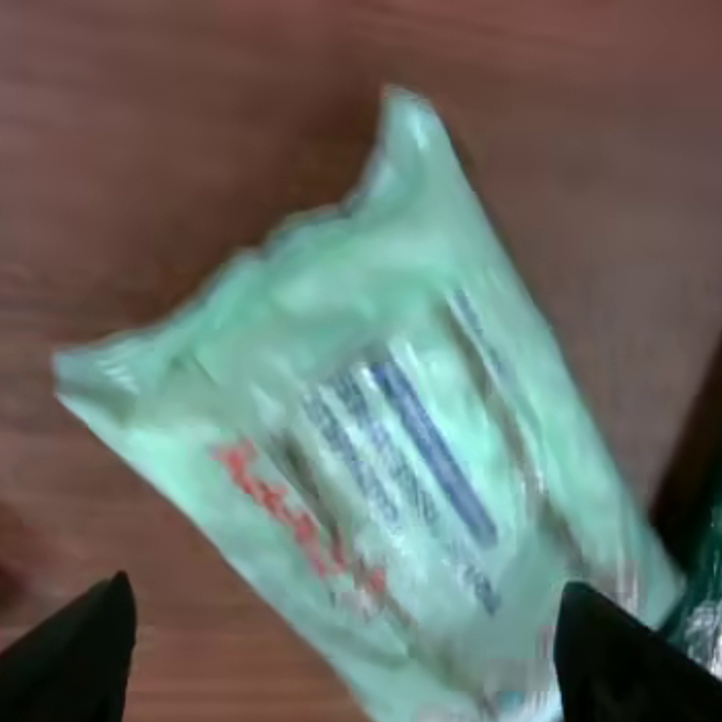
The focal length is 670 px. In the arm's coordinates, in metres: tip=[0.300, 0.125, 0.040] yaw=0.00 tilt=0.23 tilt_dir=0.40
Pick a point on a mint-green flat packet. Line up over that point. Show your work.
Mint-green flat packet: at (373, 453)
Going straight down, the gripper lands at: (313, 510)
Gap right in the image ≈ 0.011 m
Gap up in the image ≈ 0.010 m
Image right, in the arm's axes = (cos(yaw), sin(yaw)) = (cos(0.00), sin(0.00)) = (1.000, 0.000)
Image up, in the arm's axes = (-sin(yaw), cos(yaw)) = (0.000, 1.000)
Move = gap right * image right + gap up * image up = 0.011 * (1.000, 0.000) + 0.010 * (0.000, 1.000) = (0.011, 0.010) m
Target = tip + move = (0.300, 0.125) + (0.011, 0.010) = (0.311, 0.135) m
Distance to move = sqrt(0.011^2 + 0.010^2) = 0.015 m
Lined up before the move (within 0.02 m)? 0.015 < 0.02, so yes
